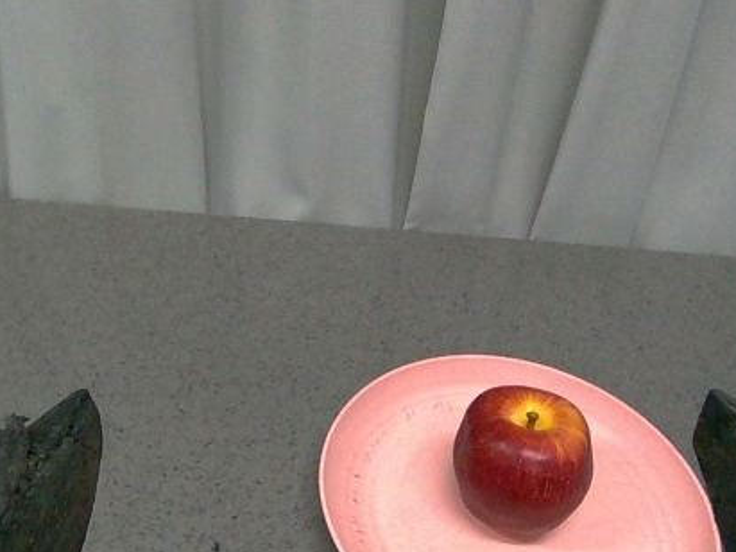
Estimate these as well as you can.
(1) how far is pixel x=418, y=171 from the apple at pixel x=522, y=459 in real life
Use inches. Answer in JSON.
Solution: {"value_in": 14.4}
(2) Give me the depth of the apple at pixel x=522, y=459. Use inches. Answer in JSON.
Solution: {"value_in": 14.9}
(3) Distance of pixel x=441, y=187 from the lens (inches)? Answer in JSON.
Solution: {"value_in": 27.5}
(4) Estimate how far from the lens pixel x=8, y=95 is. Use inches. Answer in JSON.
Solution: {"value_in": 26.2}
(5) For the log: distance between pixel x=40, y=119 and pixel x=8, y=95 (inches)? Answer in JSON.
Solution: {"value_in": 1.4}
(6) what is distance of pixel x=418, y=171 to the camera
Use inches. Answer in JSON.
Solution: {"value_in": 27.0}
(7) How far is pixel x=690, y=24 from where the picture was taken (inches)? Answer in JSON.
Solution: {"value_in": 23.9}
